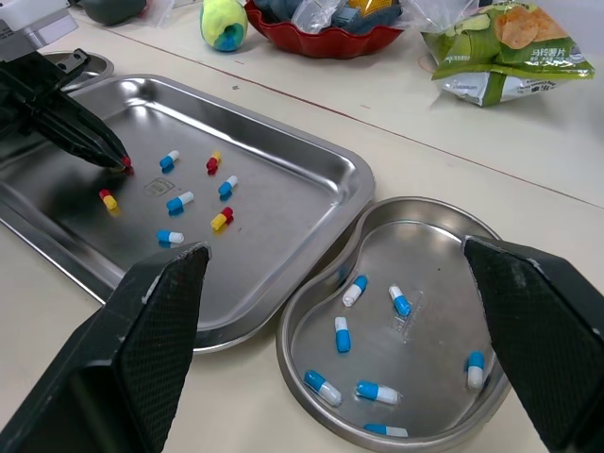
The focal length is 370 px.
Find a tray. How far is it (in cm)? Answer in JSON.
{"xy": [305, 188], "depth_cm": 30.6}
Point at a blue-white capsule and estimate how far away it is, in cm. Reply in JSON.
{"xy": [343, 335], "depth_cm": 20.6}
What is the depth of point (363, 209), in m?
0.262
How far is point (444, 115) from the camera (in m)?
0.399
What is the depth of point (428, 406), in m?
0.184
